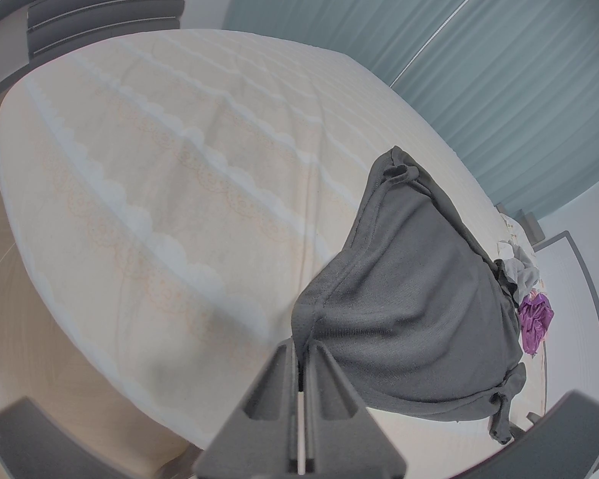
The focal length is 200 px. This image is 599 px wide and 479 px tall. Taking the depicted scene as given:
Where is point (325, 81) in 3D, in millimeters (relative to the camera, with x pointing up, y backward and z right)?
(357, -374, 57)

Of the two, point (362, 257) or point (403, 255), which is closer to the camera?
point (362, 257)

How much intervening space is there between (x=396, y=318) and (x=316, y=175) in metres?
0.15

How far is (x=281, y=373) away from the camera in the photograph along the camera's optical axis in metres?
0.06

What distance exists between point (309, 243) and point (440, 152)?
2.609 feet

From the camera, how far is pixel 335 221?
0.18 meters

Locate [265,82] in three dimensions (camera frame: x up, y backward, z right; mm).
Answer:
(234, -247, -50)

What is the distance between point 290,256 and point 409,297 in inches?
4.45

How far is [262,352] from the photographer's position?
102mm

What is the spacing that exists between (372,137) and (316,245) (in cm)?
27.7

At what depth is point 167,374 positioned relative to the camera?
0.256 ft

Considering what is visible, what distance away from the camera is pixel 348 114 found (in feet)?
1.06

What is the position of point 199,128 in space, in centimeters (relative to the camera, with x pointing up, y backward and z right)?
(9.7, -14.9, -8.8)

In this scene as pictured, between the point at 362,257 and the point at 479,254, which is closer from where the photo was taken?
the point at 362,257

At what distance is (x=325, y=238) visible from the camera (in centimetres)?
16.3

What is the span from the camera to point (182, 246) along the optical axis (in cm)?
10.8

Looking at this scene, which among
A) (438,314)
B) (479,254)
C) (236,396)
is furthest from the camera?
(479,254)

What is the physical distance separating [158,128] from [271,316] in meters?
0.17

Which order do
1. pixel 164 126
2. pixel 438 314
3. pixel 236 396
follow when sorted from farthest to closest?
pixel 438 314
pixel 164 126
pixel 236 396

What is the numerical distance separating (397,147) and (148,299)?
0.37 metres

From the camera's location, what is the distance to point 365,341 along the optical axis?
125 millimetres

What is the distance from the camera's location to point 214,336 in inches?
3.78

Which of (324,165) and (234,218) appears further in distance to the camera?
(324,165)
